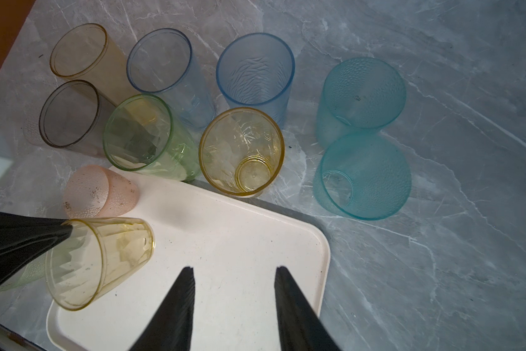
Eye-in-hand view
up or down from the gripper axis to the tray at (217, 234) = down
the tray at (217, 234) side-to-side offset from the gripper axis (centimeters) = left 2.9
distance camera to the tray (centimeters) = 32.0
